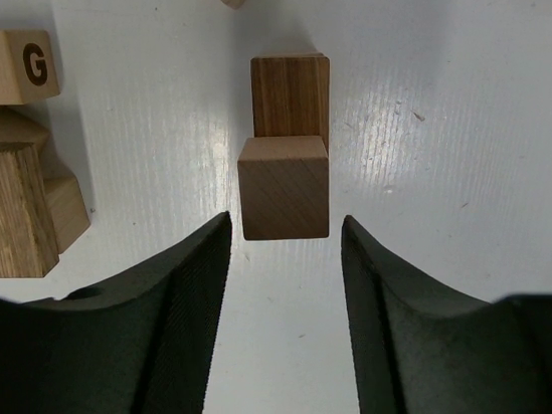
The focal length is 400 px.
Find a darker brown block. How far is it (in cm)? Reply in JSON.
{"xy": [290, 93], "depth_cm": 15.1}
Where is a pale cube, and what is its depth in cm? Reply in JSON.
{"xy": [284, 188], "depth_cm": 13.2}
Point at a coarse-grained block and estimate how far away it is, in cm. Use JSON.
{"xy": [15, 208], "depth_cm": 16.3}
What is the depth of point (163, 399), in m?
0.080
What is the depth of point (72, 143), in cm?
19.9
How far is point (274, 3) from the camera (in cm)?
18.0
